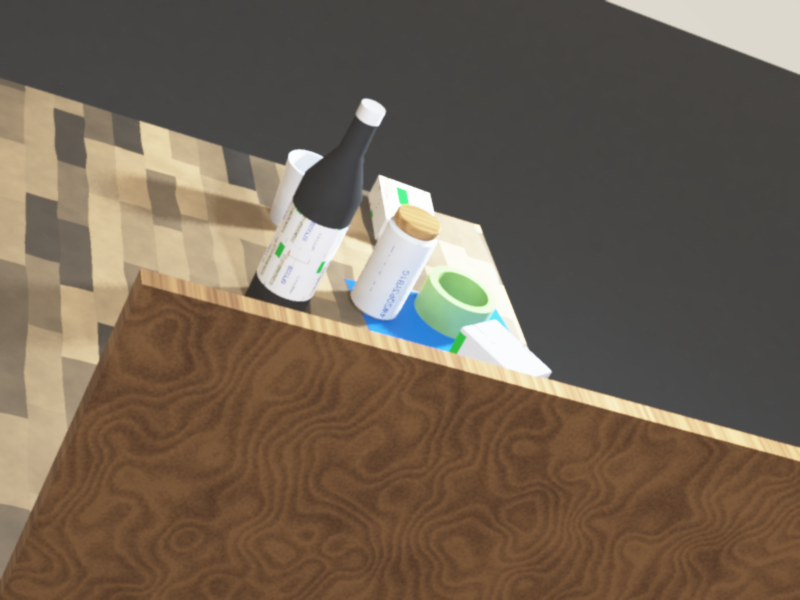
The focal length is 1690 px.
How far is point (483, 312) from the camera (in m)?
2.227
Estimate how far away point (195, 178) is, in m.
2.279
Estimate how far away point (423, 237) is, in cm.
212.2
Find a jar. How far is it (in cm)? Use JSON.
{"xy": [396, 262], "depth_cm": 213.7}
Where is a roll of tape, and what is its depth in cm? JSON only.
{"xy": [453, 300], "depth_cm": 221.7}
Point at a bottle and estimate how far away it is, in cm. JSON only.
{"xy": [316, 218], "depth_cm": 199.6}
